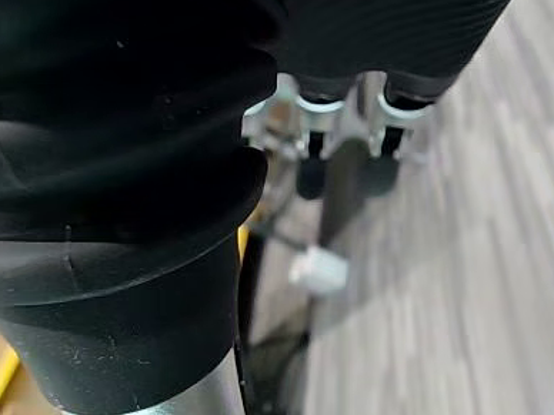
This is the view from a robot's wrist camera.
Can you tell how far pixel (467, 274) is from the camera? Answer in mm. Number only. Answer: 985
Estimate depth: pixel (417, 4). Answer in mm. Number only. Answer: 79
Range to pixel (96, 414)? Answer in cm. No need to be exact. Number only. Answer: 6
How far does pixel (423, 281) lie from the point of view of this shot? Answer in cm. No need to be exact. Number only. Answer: 111
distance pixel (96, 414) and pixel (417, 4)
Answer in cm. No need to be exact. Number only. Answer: 9
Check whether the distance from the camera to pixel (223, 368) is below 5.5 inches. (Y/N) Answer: Y.
